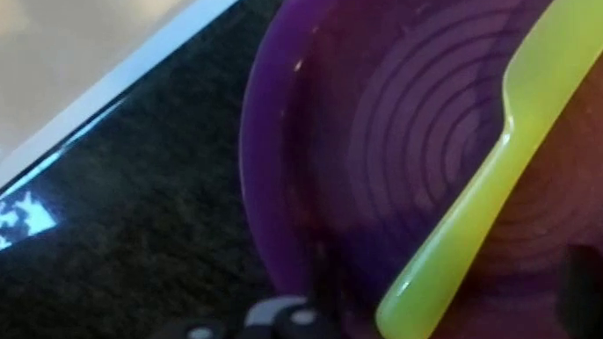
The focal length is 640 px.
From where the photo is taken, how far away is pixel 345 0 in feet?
0.728

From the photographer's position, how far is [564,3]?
210 millimetres

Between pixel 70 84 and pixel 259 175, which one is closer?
pixel 259 175

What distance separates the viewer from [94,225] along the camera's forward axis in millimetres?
270

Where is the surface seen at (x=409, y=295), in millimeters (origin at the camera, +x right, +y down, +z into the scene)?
(41, 47, 238)

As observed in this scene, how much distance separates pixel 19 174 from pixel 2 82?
10.36 inches

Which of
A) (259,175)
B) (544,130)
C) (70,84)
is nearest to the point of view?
(544,130)

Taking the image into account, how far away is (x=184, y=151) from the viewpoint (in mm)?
255

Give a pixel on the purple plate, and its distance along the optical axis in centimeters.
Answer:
[328, 115], 23.9 centimeters

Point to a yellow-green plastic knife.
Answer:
(542, 84)

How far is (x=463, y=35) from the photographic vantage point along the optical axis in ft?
0.730

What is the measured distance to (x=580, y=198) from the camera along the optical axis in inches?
8.89

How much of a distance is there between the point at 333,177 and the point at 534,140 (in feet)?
0.241

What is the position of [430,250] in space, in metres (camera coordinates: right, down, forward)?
(0.048, 0.030, 0.235)

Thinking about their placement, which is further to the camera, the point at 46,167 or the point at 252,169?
the point at 46,167

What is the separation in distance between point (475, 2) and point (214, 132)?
10.6cm

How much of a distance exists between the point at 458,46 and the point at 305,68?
0.054 m

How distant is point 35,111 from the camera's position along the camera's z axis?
19.98 inches

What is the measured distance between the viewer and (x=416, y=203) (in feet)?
0.784
